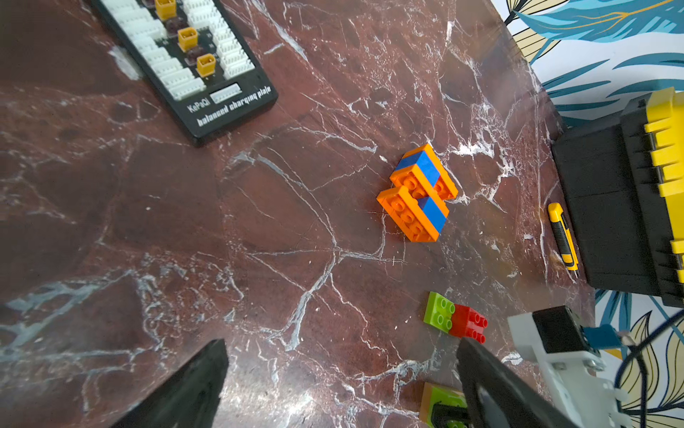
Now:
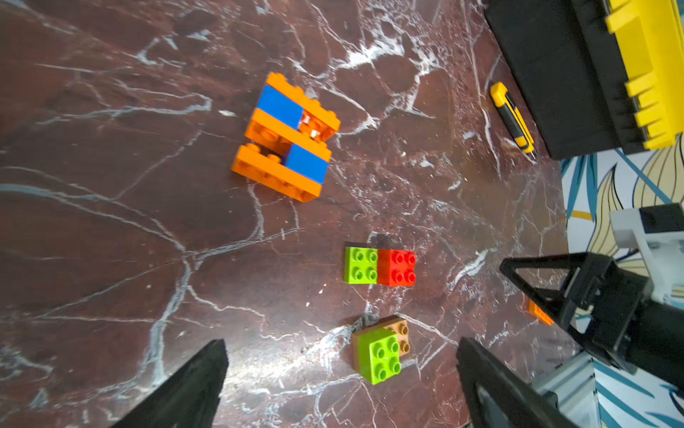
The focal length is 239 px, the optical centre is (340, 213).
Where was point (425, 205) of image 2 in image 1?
[489, 282]
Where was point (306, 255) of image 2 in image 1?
[404, 286]
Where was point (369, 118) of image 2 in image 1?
[463, 195]
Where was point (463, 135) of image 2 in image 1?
[524, 235]
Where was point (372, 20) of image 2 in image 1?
[478, 126]
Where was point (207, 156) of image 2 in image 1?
[365, 183]
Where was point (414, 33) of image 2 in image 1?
[503, 145]
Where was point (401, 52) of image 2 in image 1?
[492, 155]
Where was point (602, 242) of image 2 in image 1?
[629, 385]
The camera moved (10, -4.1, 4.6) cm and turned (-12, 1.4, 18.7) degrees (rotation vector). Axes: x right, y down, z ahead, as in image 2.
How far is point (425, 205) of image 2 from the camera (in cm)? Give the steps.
In image 1: (489, 282)
Lens distortion: small
Without the rotation = (489, 282) rotated by (12, -1.4, -18.7) degrees = (485, 182)
Parallax in x = 485 - 425 = 60 px
Pixels from centre = 485 - 340 = 145 px
Depth = (focal length × move right - pixels from centre × move ahead) / parallax = (239 × 10 - 145 × 4.6) / 60 = (2390 - 667) / 60 = 1723 / 60 = 28.7 cm
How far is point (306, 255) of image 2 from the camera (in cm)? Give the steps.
In image 1: (404, 286)
Lens distortion: small
Without the rotation = (404, 286) rotated by (12, -1.4, -18.7) degrees = (407, 212)
Parallax in x = 407 - 306 = 101 px
Pixels from centre = 407 - 340 = 67 px
Depth = (focal length × move right - pixels from centre × move ahead) / parallax = (239 × 10 - 67 × 4.6) / 101 = (2390 - 308.2) / 101 = 2081.8 / 101 = 20.6 cm
